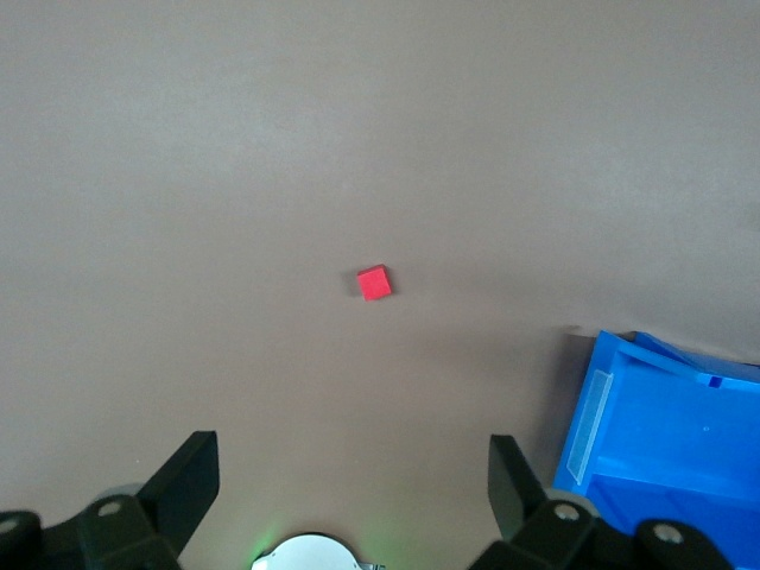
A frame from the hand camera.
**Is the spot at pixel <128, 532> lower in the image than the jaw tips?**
Yes.

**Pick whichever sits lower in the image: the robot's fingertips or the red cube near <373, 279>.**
The robot's fingertips.

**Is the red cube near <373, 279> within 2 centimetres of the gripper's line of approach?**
No.

